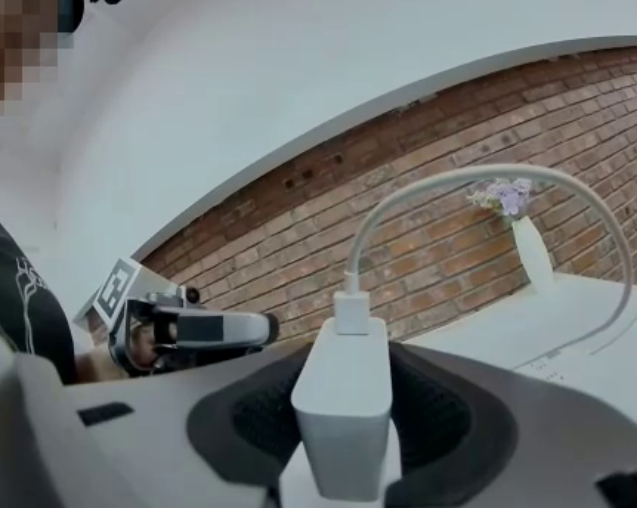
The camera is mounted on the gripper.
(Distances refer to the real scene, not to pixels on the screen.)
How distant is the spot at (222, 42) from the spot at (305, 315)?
1181 mm
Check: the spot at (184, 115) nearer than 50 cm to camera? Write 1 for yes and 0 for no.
0
